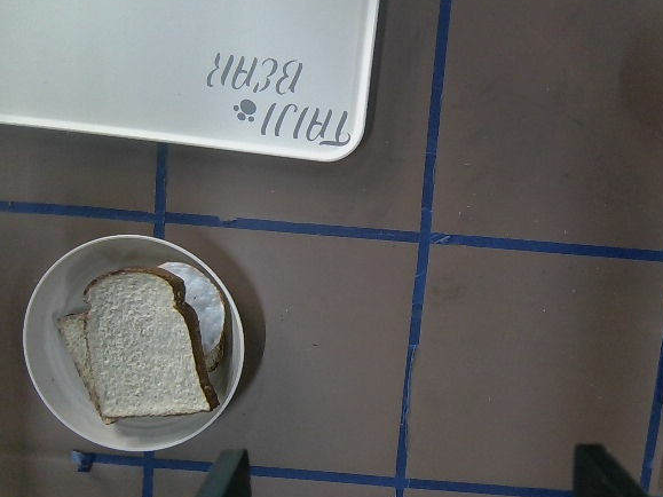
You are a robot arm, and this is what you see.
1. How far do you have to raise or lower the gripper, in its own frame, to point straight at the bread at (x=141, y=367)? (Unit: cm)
down: 5.8 centimetres
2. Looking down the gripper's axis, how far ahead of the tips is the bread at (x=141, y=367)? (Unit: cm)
29.1 centimetres
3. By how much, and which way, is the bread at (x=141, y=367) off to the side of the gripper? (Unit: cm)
left: 21.0 centimetres
